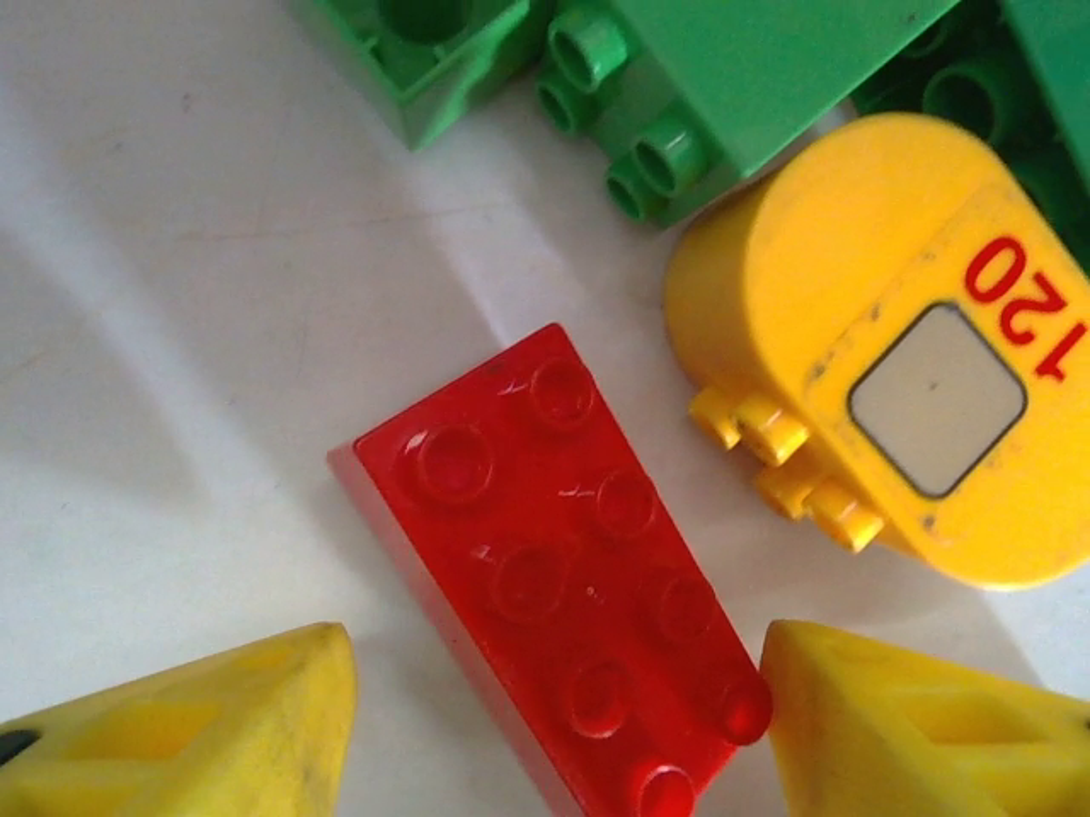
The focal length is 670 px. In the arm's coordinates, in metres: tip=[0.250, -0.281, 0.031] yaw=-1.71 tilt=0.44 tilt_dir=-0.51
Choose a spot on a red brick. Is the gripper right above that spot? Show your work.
Red brick: pixel (562, 562)
Spot straight below the gripper: (557, 656)
Offset right in the image ≈ 0.000 m
Offset up in the image ≈ 0.015 m
Image right, in the arm's axes = (cos(yaw), sin(yaw)) = (cos(-1.71), sin(-1.71)) = (-0.139, -0.990)
Image up, in the arm's axes = (-sin(yaw), cos(yaw)) = (0.990, -0.139)
Move = offset right · image right + offset up · image up = 0.000 · (-0.139, -0.990) + 0.015 · (0.990, -0.139) = (0.015, -0.002) m
Goal = tip + move = (0.250, -0.281) + (0.015, -0.002) = (0.265, -0.283) m
Distance to move = √(0.015² + (-0.002)²) = 0.015 m
Lined up (within 0.02 m)? 0.015 < 0.02, so yes
